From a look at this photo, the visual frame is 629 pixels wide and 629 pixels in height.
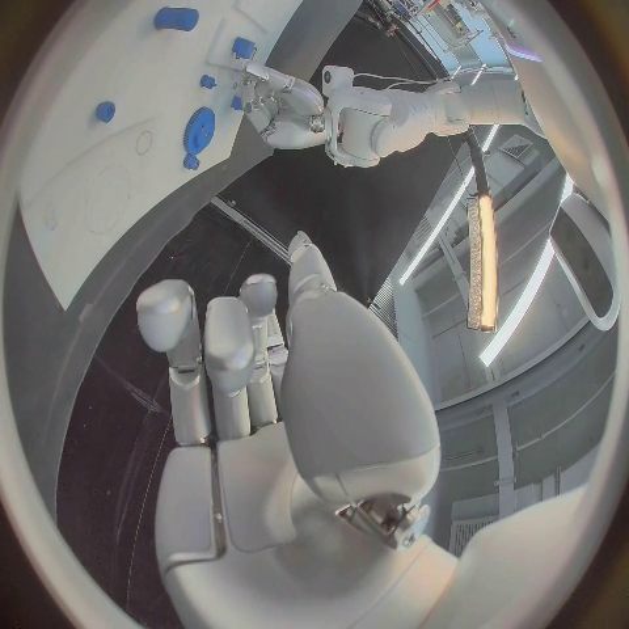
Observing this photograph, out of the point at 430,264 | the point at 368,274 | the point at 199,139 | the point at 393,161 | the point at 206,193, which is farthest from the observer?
the point at 430,264

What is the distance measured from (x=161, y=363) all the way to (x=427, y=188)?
1.90m

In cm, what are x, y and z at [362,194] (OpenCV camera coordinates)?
(37.3, -65.7, 108.5)

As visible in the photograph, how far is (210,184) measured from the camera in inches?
13.26

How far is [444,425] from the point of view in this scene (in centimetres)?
140.5

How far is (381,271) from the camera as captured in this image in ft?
4.71

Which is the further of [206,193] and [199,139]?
[206,193]

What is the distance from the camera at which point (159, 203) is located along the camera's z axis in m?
0.20

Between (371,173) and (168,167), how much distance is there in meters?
1.20

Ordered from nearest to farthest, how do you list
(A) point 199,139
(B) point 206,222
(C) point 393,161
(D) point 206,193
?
1. (A) point 199,139
2. (D) point 206,193
3. (B) point 206,222
4. (C) point 393,161

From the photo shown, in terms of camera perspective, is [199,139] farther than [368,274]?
No

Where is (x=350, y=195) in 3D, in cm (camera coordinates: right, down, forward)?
(28.8, -64.1, 108.5)

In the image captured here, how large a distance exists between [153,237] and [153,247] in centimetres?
1.8

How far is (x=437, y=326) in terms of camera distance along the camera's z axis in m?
2.49

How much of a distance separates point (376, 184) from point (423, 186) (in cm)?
42.7

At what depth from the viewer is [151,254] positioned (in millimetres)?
240

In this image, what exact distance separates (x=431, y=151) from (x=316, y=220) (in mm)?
1012

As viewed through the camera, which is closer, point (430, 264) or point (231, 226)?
point (231, 226)

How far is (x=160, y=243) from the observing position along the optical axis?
0.839 feet

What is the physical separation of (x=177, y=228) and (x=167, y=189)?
4.47 inches

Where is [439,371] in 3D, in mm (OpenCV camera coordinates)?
(1911, 676, 2107)

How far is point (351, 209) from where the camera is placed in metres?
1.13

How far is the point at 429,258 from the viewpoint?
9.251ft
